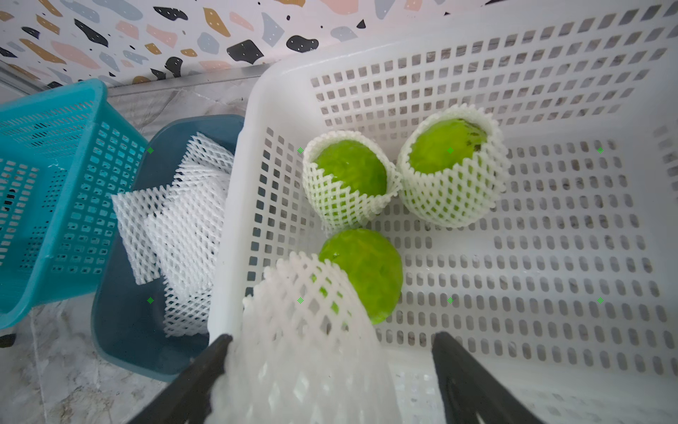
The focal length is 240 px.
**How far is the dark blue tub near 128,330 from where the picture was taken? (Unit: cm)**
25.3

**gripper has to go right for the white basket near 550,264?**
yes

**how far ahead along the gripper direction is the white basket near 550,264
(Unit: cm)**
9.3

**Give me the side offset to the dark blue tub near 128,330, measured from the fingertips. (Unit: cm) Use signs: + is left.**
22.1

